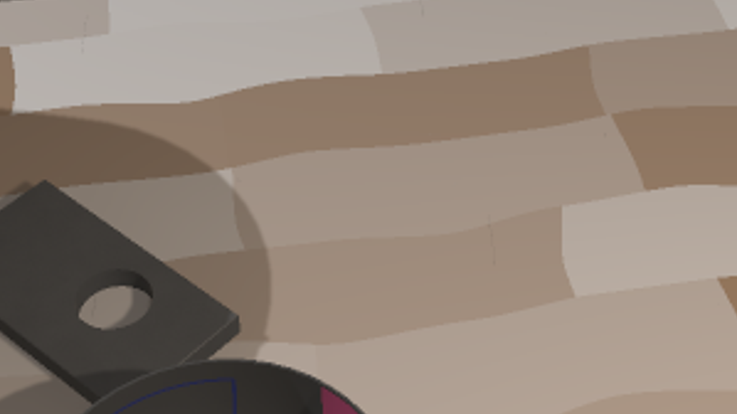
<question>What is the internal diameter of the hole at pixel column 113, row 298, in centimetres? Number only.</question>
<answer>3.3</answer>
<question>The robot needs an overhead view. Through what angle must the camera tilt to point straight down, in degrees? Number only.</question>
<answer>44</answer>
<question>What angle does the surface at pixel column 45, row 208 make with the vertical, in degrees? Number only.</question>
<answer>90</answer>
